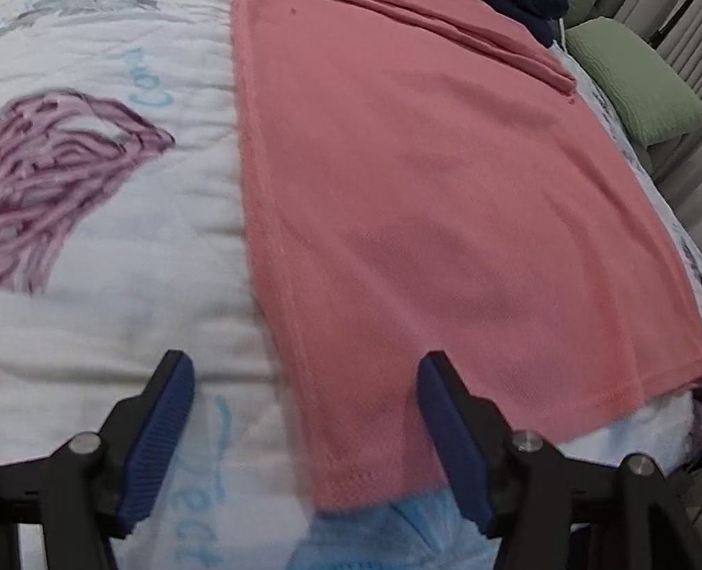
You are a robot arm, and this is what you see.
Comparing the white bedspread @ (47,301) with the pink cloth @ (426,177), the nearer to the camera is the white bedspread.
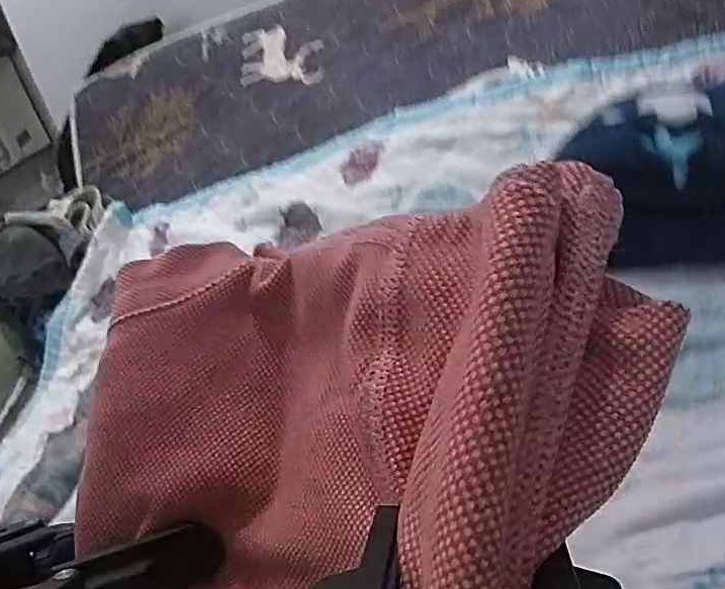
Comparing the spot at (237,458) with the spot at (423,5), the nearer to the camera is the spot at (237,458).
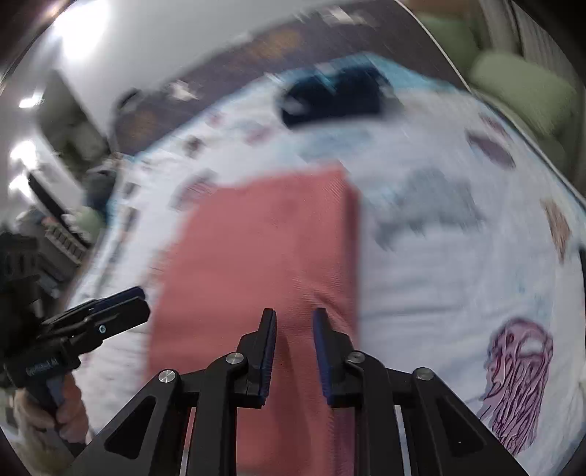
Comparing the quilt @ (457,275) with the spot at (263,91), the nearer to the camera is the quilt @ (457,275).
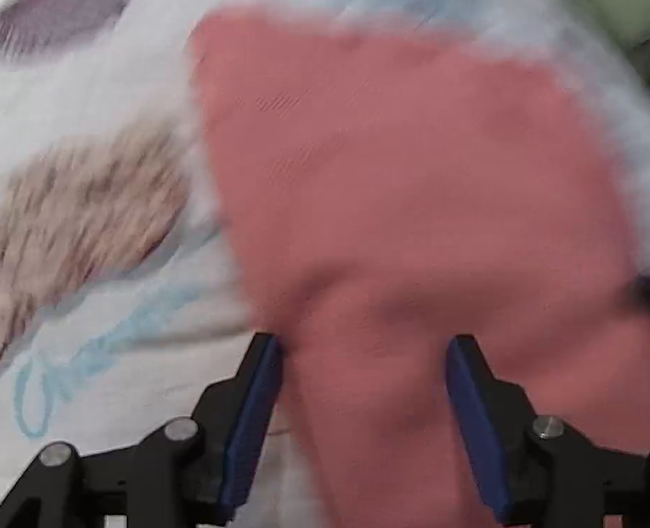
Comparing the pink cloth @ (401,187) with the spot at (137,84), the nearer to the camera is the pink cloth @ (401,187).
